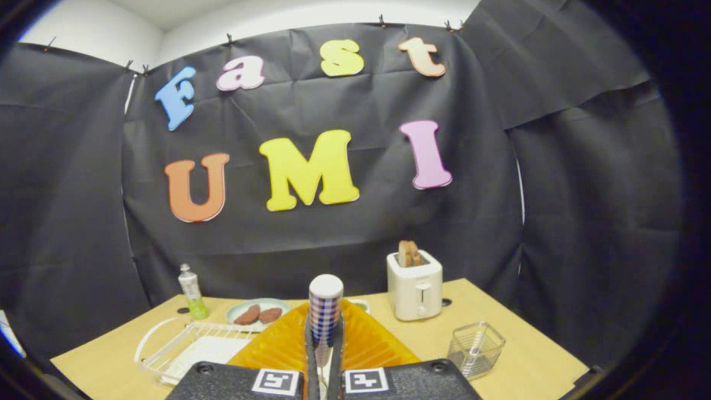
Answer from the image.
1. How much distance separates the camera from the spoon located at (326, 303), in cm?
Somewhere near 9.5 centimetres.
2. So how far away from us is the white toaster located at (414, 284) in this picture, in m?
Approximately 0.557 metres.
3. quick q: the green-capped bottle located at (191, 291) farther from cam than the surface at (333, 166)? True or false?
False
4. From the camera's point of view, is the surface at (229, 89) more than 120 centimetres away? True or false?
False
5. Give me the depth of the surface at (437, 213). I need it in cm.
94.2 centimetres.
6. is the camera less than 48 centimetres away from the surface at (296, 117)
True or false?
False
